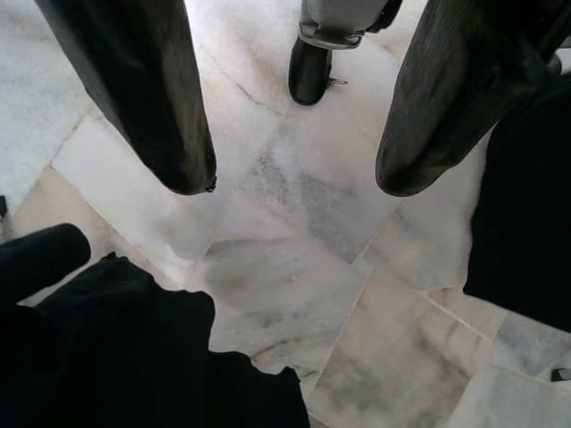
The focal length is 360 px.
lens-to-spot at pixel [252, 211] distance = 64.8 centimeters
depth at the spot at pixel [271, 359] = 68.6 centimeters
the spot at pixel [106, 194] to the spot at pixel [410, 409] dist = 73.2 centimeters
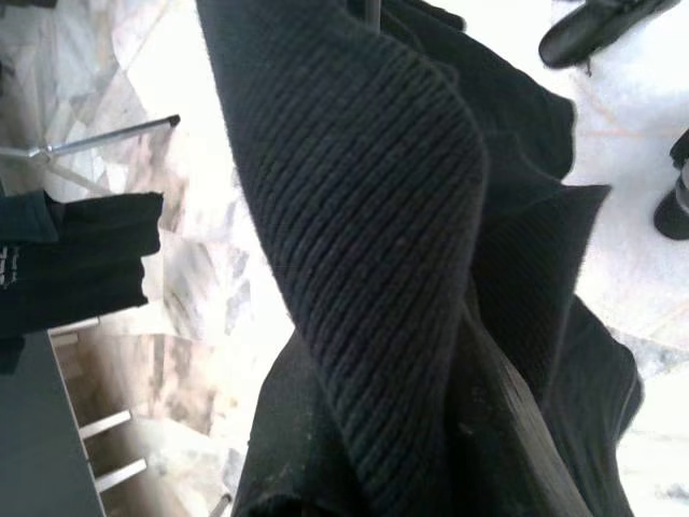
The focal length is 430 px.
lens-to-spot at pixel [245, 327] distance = 115.7 centimeters
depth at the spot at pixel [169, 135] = 123.5 centimeters
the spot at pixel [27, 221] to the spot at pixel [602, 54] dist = 105.2 centimeters
